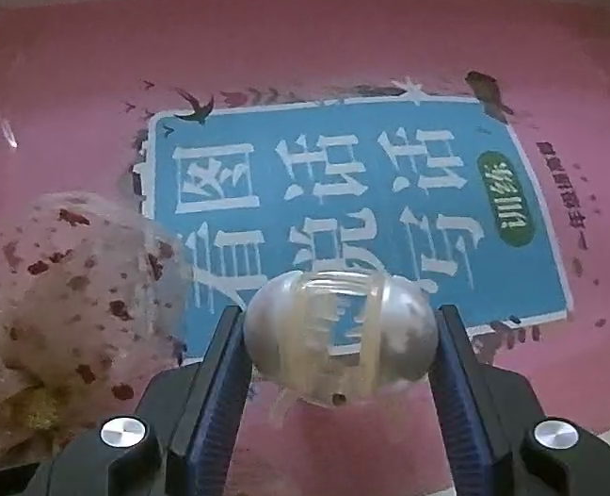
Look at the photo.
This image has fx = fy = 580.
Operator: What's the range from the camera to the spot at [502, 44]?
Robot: 8.4 inches.
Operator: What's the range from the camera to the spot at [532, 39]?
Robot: 8.6 inches.
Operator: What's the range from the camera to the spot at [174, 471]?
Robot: 3.0 inches.
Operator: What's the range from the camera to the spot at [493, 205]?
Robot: 6.9 inches.
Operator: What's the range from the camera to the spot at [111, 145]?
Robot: 6.9 inches.
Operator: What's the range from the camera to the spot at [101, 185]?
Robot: 6.6 inches.
